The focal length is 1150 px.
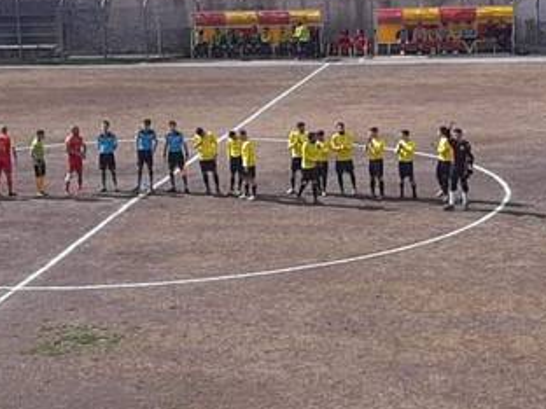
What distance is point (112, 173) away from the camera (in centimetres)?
2522

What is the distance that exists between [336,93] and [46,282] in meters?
25.4

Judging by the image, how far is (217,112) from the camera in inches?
1463

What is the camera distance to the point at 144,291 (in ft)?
56.8

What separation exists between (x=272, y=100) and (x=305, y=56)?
17882 millimetres

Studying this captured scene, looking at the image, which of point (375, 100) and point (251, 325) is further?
point (375, 100)

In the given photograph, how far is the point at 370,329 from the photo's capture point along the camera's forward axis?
49.9 ft

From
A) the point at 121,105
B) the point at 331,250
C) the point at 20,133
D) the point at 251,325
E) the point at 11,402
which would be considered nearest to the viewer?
the point at 11,402

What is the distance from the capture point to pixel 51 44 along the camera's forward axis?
60.0 meters

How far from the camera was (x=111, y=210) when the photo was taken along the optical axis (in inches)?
914

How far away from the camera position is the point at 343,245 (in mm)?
19871

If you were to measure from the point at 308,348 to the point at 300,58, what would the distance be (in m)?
43.9

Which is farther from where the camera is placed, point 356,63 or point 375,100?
point 356,63

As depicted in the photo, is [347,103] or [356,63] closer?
[347,103]

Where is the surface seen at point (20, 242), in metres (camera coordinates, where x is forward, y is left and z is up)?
(20.61, 4.58, -0.68)

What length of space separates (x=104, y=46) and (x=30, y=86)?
43.8 ft

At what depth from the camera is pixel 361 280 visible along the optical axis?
17617mm

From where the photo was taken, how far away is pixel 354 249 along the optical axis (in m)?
19.6

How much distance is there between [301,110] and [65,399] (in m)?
25.0

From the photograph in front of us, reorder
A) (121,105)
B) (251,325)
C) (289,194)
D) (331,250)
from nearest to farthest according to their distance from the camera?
(251,325), (331,250), (289,194), (121,105)

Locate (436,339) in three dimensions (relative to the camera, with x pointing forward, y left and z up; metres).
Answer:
(14.73, -2.08, -1.73)

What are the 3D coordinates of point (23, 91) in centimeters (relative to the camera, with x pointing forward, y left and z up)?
(4534, 996, 451)

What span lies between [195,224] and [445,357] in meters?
8.66
